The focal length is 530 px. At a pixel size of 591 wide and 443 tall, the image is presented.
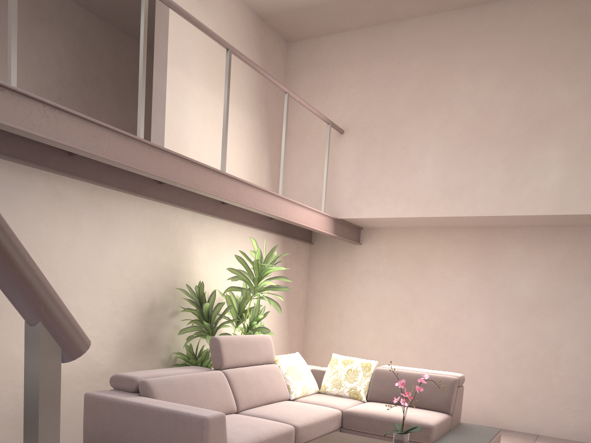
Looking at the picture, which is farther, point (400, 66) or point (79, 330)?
point (400, 66)

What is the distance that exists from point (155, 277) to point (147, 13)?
1.99 meters

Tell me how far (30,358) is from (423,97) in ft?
18.9

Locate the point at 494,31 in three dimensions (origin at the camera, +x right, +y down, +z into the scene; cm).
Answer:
(193, -178, 574)

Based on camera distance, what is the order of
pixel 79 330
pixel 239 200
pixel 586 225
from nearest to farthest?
pixel 79 330 < pixel 239 200 < pixel 586 225

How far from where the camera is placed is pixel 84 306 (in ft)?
13.4

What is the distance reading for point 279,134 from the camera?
266 inches

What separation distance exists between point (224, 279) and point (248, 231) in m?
0.66

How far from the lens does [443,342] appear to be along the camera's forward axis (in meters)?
6.05

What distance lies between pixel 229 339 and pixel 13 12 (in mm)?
2371

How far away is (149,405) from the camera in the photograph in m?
2.98

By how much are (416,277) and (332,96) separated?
225 cm

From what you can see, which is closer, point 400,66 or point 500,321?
point 500,321

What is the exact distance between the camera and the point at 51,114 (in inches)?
127

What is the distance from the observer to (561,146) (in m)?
5.20

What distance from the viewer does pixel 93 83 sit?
6641mm

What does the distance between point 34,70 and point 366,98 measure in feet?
11.2

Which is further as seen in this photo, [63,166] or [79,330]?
[63,166]

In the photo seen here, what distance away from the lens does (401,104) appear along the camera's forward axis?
6.10 metres

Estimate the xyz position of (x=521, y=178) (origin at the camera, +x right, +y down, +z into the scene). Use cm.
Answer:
(217, -40, 533)

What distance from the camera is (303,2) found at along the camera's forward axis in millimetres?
6118

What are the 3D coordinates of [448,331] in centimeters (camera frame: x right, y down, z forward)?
(178, 125, 605)

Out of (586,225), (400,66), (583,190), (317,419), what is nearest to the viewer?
(317,419)
